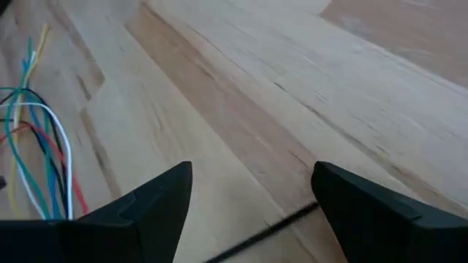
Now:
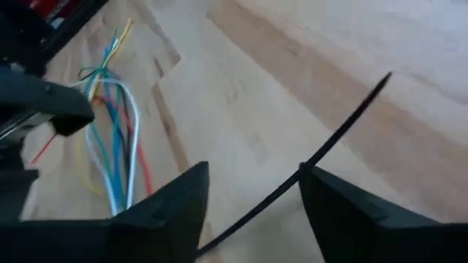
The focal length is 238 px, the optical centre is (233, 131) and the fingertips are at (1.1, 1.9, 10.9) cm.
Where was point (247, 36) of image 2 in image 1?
[165, 53]
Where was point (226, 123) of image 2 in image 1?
[154, 157]
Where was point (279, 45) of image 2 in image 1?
[196, 67]
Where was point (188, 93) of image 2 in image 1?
[116, 122]
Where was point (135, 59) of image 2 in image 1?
[58, 78]
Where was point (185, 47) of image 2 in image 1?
[107, 65]
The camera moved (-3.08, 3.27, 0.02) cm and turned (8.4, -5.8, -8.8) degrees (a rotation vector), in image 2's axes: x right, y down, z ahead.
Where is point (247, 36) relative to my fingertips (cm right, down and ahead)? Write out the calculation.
In image 1: (165, 53)
Lens distortion: small
Without the rotation = (165, 53) rotated by (-8.4, 5.8, 8.8) degrees = (202, 84)
Parallax in y = 84 - 36 = 48 px
Pixels from centre = 84 - 131 = -47 px
Depth = (focal length * move down - pixels from centre * move ahead) / parallax = (238 * 3.27 - (-47) * 0.02) / 48 = (778.26 - (-0.94)) / 48 = 779.2 / 48 = 16.2 cm
Right of the camera = (x - centre x) * depth / focal length = (247 - 233) * 16.2 / 238 = 1.0 cm
Down from the camera = (y - centre y) * depth / focal length = (36 - 131) * 16.2 / 238 = -6.5 cm
Offset = (right, down, depth) - fingertips = (1.0, -6.5, 16.2) - (1.1, 1.9, 10.9) = (-0.1, -8.4, 5.3) cm
Between the fingers? no
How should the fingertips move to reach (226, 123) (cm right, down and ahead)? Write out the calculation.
In image 1: (154, 157)
Lens distortion: small
Without the rotation = (154, 157) rotated by (-8.4, 5.8, 8.8) degrees = (173, 181)
Parallax in y = 181 - 123 = 58 px
Pixels from centre = 181 - 131 = 50 px
Depth = (focal length * move down - pixels from centre * move ahead) / parallax = (238 * 3.27 - 50 * 0.02) / 58 = (778.26 - 1) / 58 = 777.26 / 58 = 13.4 cm
Right of the camera = (x - centre x) * depth / focal length = (226 - 233) * 13.4 / 238 = -0.4 cm
Down from the camera = (y - centre y) * depth / focal length = (123 - 131) * 13.4 / 238 = -0.5 cm
Offset = (right, down, depth) - fingertips = (-0.4, -0.5, 13.4) - (1.1, 1.9, 10.9) = (-1.5, -2.4, 2.5) cm
Between the fingers? no
